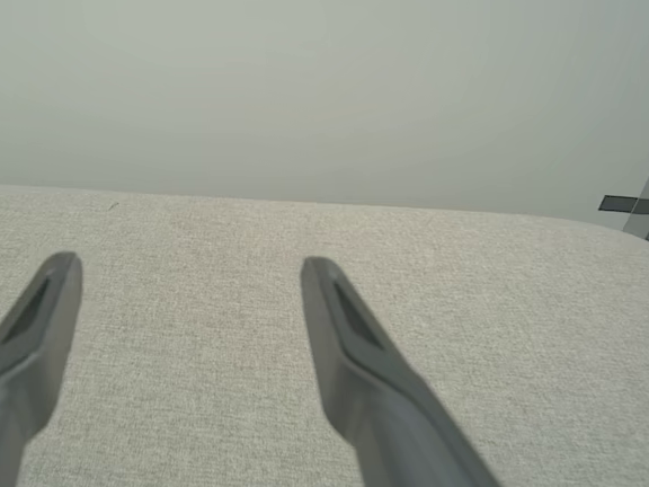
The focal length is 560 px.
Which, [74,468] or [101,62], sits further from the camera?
[101,62]

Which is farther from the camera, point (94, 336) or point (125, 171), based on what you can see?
point (125, 171)

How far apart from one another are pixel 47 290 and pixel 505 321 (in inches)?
13.06

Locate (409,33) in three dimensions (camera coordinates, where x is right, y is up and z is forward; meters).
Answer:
(0.084, 0.213, 0.590)

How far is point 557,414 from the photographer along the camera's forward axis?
0.323m

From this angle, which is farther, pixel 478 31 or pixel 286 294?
pixel 478 31

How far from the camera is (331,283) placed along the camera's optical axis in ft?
0.335

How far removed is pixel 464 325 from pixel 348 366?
0.295m

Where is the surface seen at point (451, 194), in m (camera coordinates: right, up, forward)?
(0.143, 0.058, 0.706)

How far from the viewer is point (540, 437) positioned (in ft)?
1.007

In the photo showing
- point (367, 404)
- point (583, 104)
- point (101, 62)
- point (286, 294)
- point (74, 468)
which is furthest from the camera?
point (583, 104)

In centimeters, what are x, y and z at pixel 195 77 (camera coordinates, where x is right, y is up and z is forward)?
(-14.1, 18.7, 60.0)

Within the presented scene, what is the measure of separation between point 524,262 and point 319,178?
0.291 m

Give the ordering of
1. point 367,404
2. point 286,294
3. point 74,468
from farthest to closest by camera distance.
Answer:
point 286,294
point 74,468
point 367,404

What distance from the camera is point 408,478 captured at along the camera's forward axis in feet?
0.237

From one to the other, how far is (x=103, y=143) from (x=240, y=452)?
49.8 centimetres

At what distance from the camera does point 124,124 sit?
0.628m

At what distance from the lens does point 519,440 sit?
30.2 centimetres

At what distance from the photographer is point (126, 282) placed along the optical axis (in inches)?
13.46

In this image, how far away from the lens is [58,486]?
224 millimetres

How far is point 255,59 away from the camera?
0.593 m

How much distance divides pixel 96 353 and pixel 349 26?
0.435 meters

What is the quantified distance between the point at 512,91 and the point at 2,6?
0.558 m
